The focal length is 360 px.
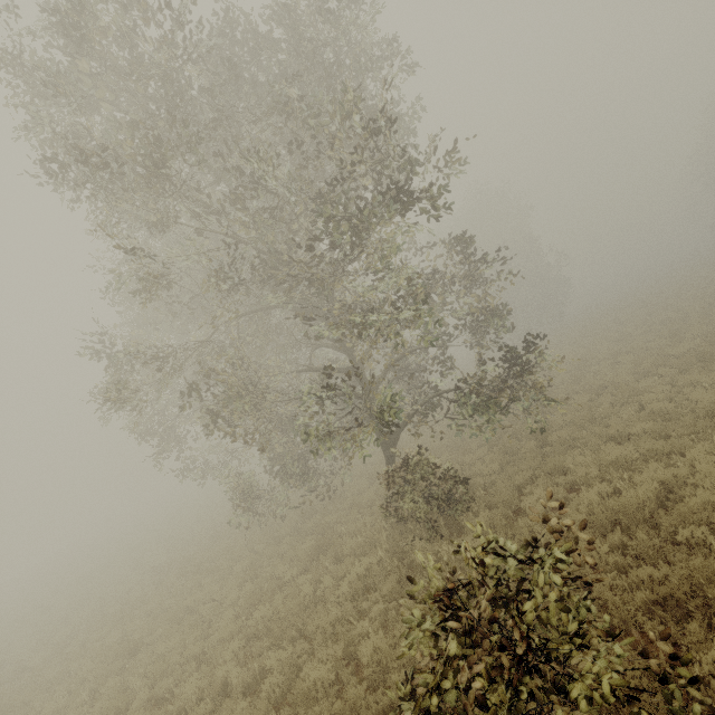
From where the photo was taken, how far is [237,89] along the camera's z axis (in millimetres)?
10094

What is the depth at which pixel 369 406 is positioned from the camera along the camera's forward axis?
834 cm

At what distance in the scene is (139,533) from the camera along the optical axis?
32.5 metres

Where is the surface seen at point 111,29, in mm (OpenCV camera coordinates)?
(-5200, -6922, 7547)

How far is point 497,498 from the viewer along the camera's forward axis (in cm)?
987

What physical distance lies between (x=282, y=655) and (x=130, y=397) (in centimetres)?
759

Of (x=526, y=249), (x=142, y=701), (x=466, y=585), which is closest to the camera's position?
(x=466, y=585)

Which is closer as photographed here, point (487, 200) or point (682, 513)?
point (682, 513)

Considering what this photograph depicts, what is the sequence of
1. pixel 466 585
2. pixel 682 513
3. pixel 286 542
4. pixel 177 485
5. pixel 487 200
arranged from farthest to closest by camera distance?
pixel 177 485 > pixel 487 200 > pixel 286 542 > pixel 682 513 > pixel 466 585

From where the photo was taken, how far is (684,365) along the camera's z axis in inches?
512

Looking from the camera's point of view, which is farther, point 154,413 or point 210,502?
point 210,502

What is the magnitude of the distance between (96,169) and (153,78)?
2.34 m

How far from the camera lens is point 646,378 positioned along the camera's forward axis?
44.2 feet

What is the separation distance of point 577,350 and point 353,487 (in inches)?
701

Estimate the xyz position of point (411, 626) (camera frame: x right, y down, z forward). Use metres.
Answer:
(0.63, 3.13, 4.16)

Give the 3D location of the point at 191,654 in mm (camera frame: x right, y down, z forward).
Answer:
(-4441, 7940, 9570)

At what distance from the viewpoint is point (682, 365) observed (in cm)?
1337

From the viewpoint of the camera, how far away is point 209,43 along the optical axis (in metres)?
7.39

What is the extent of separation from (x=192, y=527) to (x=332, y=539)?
15279mm

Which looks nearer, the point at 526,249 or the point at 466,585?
the point at 466,585
